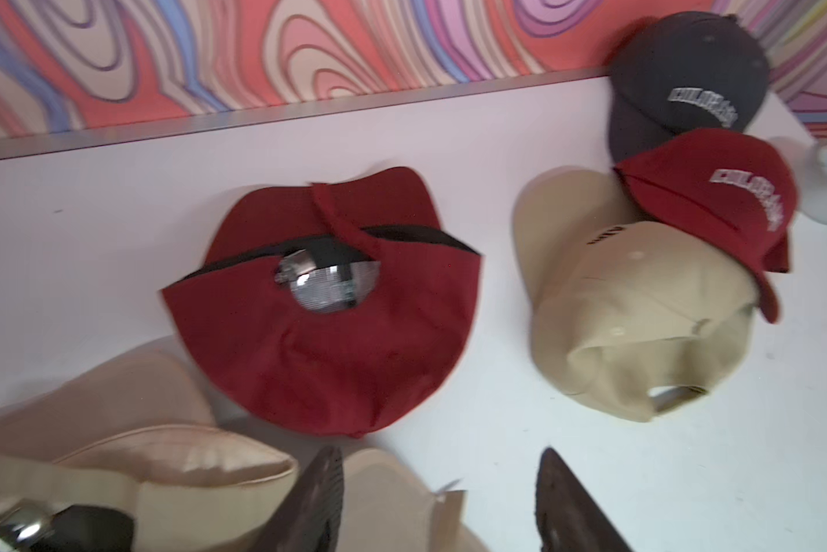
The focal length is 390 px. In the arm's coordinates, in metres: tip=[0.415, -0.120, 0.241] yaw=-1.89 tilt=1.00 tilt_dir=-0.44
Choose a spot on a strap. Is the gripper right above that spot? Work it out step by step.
Strap: at (449, 500)
Going straight down, the gripper lands at: (381, 480)
Offset right in the image: about 0.055 m
Offset up in the image: about -0.012 m
Image right, in the arm's axes = (cos(yaw), sin(yaw)) = (cos(-1.89), sin(-1.89)) = (-0.314, -0.949)
Image up, in the arm's axes = (-sin(yaw), cos(yaw)) = (0.949, -0.314)
Move = offset right * image right + offset up * image up = 0.055 * (-0.314, -0.949) + (-0.012) * (0.949, -0.314) = (-0.029, -0.048) m
Target = tip + move = (0.415, -0.120) + (-0.029, -0.048) = (0.386, -0.168) m
Length of the move = sqrt((-0.029)^2 + (-0.048)^2) = 0.056 m
Lined up (within 0.02 m)? 0.056 >= 0.02, so no
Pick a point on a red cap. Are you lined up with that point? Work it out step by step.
Red cap: at (337, 373)
Going straight down, the gripper lands at: (381, 480)
Offset right in the image: about -0.036 m
Offset up in the image: about 0.065 m
Image right, in the arm's axes = (cos(yaw), sin(yaw)) = (cos(-1.89), sin(-1.89)) = (-0.314, -0.949)
Image up, in the arm's axes = (-sin(yaw), cos(yaw)) = (0.949, -0.314)
Move = offset right * image right + offset up * image up = -0.036 * (-0.314, -0.949) + 0.065 * (0.949, -0.314) = (0.073, 0.014) m
Target = tip + move = (0.415, -0.120) + (0.073, 0.014) = (0.488, -0.106) m
Length of the move = sqrt(0.073^2 + 0.014^2) = 0.074 m
Lined up (within 0.02 m)? 0.074 >= 0.02, so no
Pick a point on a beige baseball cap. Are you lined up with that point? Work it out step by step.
Beige baseball cap: at (642, 300)
Going straight down, the gripper lands at: (381, 480)
Offset right in the image: about 0.184 m
Offset up in the image: about 0.110 m
Image right, in the arm's axes = (cos(yaw), sin(yaw)) = (cos(-1.89), sin(-1.89)) = (-0.314, -0.949)
Image up, in the arm's axes = (-sin(yaw), cos(yaw)) = (0.949, -0.314)
Move = offset right * image right + offset up * image up = 0.184 * (-0.314, -0.949) + 0.110 * (0.949, -0.314) = (0.047, -0.209) m
Target = tip + move = (0.415, -0.120) + (0.047, -0.209) = (0.462, -0.329) m
Length of the move = sqrt(0.047^2 + (-0.209)^2) = 0.214 m
Lined up (within 0.02 m)? 0.214 >= 0.02, so no
